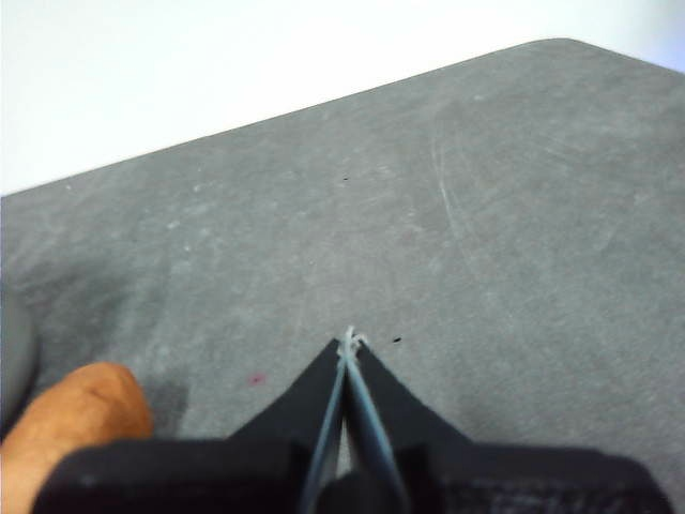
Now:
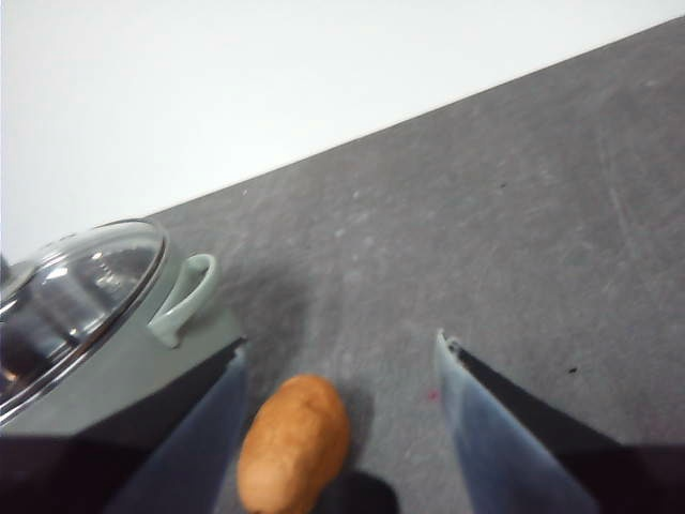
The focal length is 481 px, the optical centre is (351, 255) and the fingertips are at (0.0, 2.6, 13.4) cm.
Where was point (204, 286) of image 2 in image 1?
out of view
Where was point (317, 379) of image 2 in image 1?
[110, 366]
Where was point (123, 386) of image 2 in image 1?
out of view
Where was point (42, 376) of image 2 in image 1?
out of view
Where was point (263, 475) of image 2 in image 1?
[20, 477]
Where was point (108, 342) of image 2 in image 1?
out of view
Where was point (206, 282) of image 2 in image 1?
out of view
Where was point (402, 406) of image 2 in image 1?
[220, 394]
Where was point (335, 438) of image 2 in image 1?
[129, 432]
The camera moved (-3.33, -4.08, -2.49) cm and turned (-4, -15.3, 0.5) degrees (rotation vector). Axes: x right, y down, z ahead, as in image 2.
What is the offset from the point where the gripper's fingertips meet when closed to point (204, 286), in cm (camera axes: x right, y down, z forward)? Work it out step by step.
Match in image 1: out of view, so can't triangulate
Estimated depth ≈ 32.3 cm
Right of the camera = (x − centre x) × depth ÷ focal length = (204 − 351) × 32.3 ÷ 481 = -9.9 cm
Down from the camera = (y − centre y) × depth ÷ focal length = (286 − 255) × 32.3 ÷ 481 = 2.1 cm
From the fingertips = (right, down, depth) − fingertips = (-9.9, 2.1, 32.3) − (0.0, 2.6, 13.4) = (-9.9, -0.5, 18.9) cm
Between the fingers? no
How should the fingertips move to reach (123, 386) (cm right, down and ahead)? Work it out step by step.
Match in image 1: out of view, so can't triangulate
Estimated depth ≈ 29.6 cm
Right of the camera = (x − centre x) × depth ÷ focal length = (123 − 351) × 29.6 ÷ 481 = -14.0 cm
Down from the camera = (y − centre y) × depth ÷ focal length = (386 − 255) × 29.6 ÷ 481 = 8.1 cm
From the fingertips = (right, down, depth) − fingertips = (-14.0, 8.1, 29.6) − (0.0, 2.6, 13.4) = (-14.0, 5.5, 16.2) cm
Between the fingers? no
